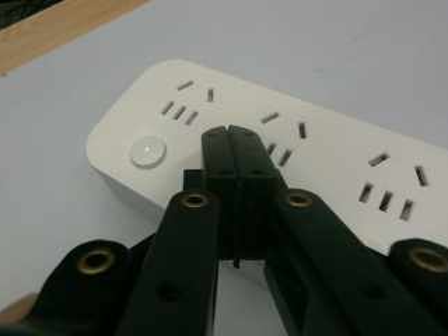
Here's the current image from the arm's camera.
### For my lab report, what is the width of the round button located at [149, 149]? Tell me briefly.
The round button located at [149, 149]: about 1.5 cm.

### If I'm looking through this camera, how far away is the round button located at [149, 149]? Tell me briefly.
I'd say 12.8 cm.

